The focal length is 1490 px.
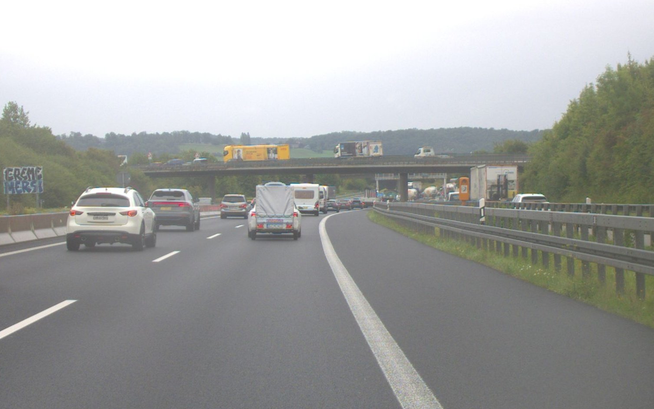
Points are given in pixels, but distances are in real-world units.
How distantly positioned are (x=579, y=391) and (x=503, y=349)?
301 centimetres

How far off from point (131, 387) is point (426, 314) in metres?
7.75

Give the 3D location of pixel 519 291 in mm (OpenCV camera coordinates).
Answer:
(2980, 1333, 23099)

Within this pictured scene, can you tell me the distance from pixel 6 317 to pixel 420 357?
6154mm

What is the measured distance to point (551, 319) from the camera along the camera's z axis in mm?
17917

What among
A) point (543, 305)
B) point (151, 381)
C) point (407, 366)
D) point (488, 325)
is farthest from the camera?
point (543, 305)

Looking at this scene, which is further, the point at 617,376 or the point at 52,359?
the point at 52,359

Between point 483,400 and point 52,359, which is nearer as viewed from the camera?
point 483,400

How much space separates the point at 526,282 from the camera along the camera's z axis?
83.9ft

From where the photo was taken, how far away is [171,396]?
11224 millimetres

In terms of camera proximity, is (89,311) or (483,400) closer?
(483,400)

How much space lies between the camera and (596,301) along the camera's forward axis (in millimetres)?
21262

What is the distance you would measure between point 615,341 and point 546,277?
10413mm

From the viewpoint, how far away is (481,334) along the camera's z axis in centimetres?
1598

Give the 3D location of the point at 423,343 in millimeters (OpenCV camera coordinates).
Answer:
(973, 1402, 15108)

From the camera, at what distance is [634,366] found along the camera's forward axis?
13.2m

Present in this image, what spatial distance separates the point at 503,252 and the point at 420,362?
21.2 m

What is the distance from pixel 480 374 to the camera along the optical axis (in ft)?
41.7

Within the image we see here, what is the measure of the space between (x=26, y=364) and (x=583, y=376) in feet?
15.6

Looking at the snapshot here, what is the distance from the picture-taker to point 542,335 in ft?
52.6

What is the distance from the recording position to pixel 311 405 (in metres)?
10.6

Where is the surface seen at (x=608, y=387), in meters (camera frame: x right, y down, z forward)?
(2.24, 1.44, 11.88)

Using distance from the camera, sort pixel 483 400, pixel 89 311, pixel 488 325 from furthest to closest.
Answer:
pixel 89 311, pixel 488 325, pixel 483 400
